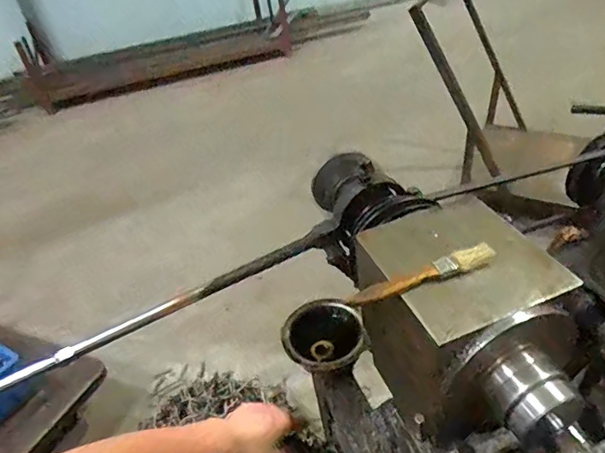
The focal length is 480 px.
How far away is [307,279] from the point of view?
5.883 ft

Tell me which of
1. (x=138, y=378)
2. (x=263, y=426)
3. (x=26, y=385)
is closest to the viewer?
(x=263, y=426)

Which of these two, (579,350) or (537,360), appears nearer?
(537,360)

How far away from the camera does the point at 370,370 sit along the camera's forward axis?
727 mm

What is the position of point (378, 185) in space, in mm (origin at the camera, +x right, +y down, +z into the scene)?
(103, -56, 641)

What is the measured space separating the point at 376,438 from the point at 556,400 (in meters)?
0.33

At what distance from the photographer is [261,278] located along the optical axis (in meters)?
1.75

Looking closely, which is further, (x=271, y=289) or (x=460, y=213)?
(x=271, y=289)

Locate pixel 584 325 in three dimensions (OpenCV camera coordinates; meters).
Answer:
(0.389, 0.136, 0.642)

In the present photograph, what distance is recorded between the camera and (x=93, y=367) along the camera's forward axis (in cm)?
141.9

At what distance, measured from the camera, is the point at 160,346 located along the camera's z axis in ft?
5.58

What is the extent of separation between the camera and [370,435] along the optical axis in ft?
2.19

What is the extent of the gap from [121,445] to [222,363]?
1301mm

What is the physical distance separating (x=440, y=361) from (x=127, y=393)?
4.913 ft

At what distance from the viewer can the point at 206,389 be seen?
151.5 cm

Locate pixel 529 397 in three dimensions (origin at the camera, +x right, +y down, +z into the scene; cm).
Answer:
(19.3, 14.6, 39.9)

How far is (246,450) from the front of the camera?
1.850ft

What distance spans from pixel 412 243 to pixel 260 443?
298 millimetres

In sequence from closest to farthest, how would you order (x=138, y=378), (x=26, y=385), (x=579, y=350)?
(x=579, y=350)
(x=26, y=385)
(x=138, y=378)

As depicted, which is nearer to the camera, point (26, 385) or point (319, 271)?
point (26, 385)

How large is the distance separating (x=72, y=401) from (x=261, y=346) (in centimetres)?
66.6

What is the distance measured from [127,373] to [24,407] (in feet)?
1.03

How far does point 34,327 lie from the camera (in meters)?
2.53
